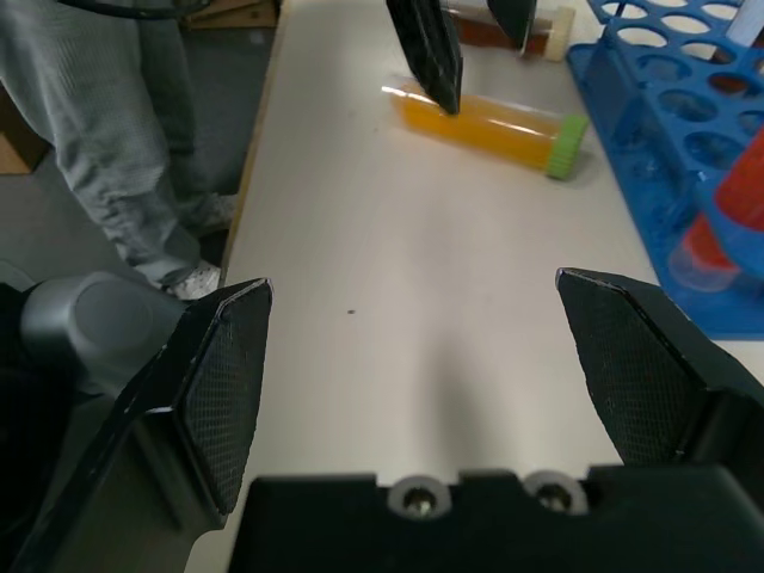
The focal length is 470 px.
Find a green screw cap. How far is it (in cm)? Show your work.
Position in the image: (574, 125)
Endpoints: (555, 178), (577, 116)
Size in the image = √((577 - 555)² + (178 - 116)²) = 66 px
True size ≈ 3.3 cm
Distance from the camera = focal length × true size / size in the image = 470 × 3.3 / 66 = 23.5 cm
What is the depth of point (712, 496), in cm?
5.0
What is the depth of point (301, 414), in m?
0.181
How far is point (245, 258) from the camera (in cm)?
22.9
